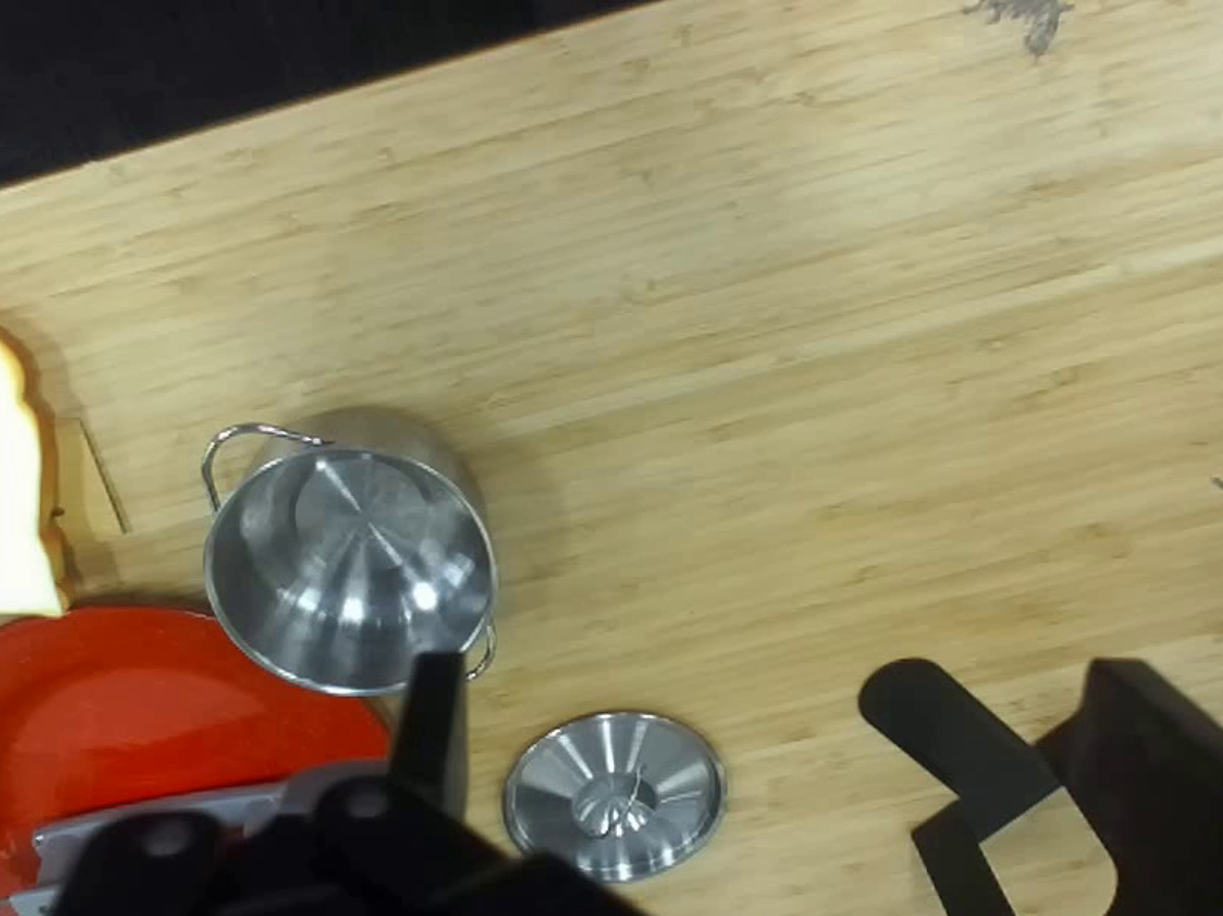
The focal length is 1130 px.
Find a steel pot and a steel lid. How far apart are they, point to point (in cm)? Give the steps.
Steel pot: at (349, 562), depth ≈ 52.8 cm
Steel lid: at (614, 792), depth ≈ 61.4 cm
Difference in the image plane ≈ 18.0 cm
Depth difference = 61.4 − 52.8 = 8.6 cm
Total distance = √(difference in the image plane² + depth difference²) = √(18.0² + 8.6²) = 19.9 cm
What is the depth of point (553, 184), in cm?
45.5
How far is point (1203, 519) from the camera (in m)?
0.551
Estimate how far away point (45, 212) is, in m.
0.445
